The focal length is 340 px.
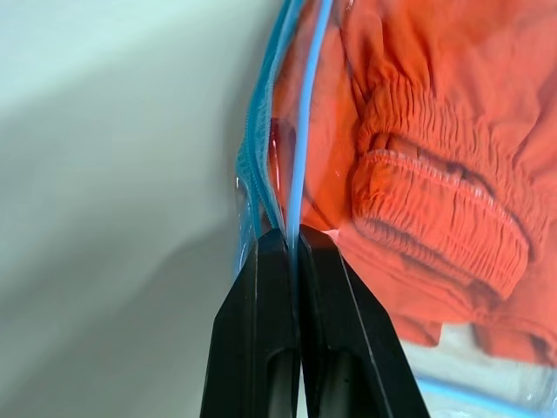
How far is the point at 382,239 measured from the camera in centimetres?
11.1

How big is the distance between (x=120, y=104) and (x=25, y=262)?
0.194ft

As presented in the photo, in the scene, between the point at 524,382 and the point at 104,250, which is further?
the point at 524,382

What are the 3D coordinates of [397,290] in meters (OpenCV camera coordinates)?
(0.043, 0.028, 0.117)

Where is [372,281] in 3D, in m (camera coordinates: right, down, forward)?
(0.033, 0.025, 0.115)

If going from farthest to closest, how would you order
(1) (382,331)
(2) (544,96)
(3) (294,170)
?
(2) (544,96) > (3) (294,170) > (1) (382,331)

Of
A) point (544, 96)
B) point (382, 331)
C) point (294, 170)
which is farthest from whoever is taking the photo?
point (544, 96)

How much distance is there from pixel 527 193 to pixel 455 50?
2.36 inches

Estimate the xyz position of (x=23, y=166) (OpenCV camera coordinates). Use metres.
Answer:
(-0.076, -0.013, 0.104)

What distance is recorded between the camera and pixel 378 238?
110 mm

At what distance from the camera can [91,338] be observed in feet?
0.331

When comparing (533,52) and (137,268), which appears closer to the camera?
(137,268)

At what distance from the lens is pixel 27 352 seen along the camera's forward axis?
0.095 meters

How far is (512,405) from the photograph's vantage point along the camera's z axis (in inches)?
5.31

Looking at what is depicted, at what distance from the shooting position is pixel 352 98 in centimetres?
11.8

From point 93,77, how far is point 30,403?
10.2cm

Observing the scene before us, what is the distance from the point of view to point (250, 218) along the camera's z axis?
108 millimetres

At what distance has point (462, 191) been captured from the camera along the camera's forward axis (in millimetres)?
116

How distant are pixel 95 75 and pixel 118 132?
22mm

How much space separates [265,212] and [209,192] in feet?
0.117

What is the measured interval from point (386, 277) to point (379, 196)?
0.030m

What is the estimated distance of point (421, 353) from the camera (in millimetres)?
124
